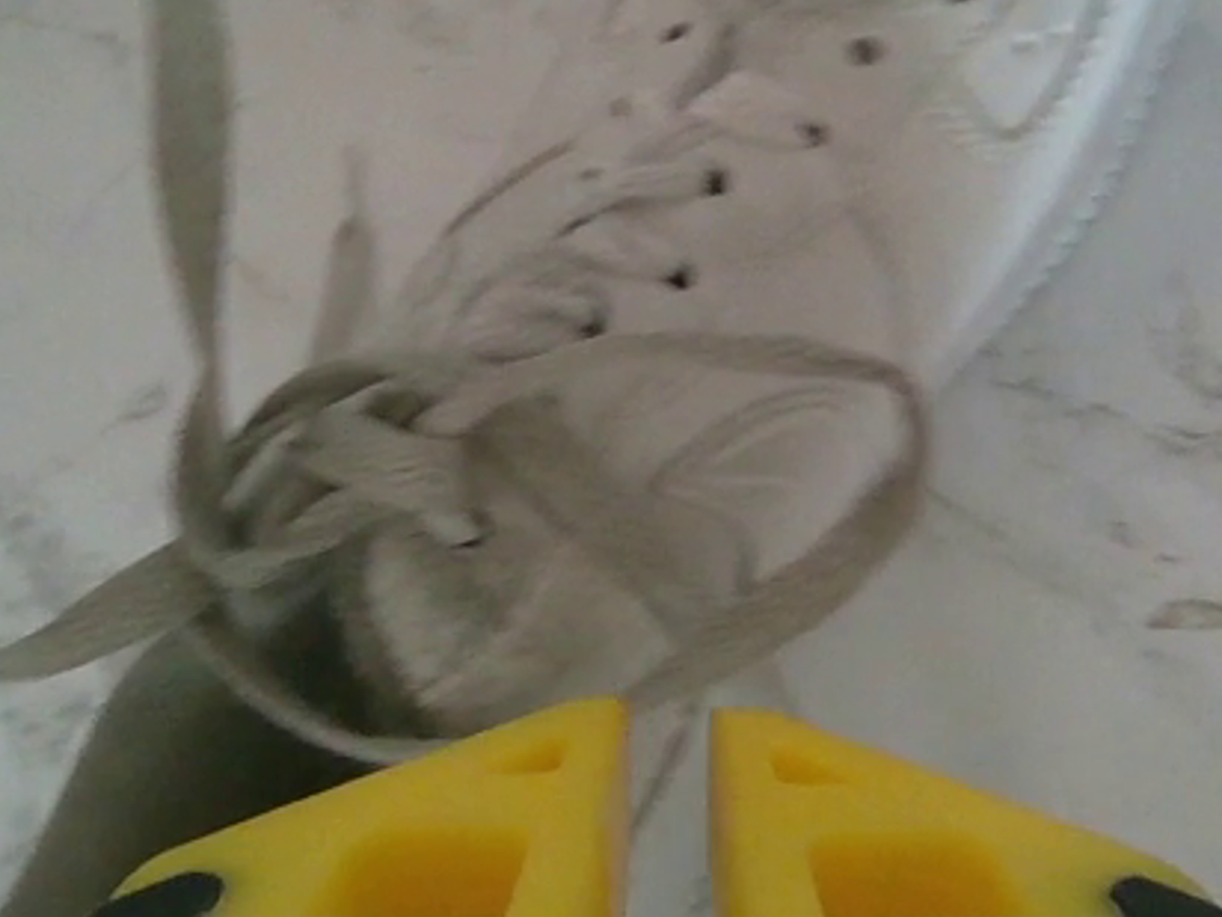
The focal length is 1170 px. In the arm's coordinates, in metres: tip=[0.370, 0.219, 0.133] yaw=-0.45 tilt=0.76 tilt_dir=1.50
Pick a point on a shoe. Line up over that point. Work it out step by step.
Shoe: pixel (932, 37)
Spot straight below the gripper: (906, 693)
Error right in the picture ≈ 0.019 m
Error up in the picture ≈ 0.084 m
Picture right, in the arm's axes = (cos(yaw), sin(yaw)) = (cos(-0.45), sin(-0.45)) = (0.900, -0.435)
Picture up, in the arm's axes = (-sin(yaw), cos(yaw)) = (0.435, 0.900)
Move = error right · picture right + error up · picture up = 0.019 · (0.900, -0.435) + 0.084 · (0.435, 0.900) = (0.054, 0.067) m
Target = tip + move = (0.370, 0.219) + (0.054, 0.067) = (0.424, 0.286) m
Length of the move = √(0.054² + 0.067²) = 0.086 m
Lined up to begin with (within 0.02 m)? 0.086 ≥ 0.02, so no
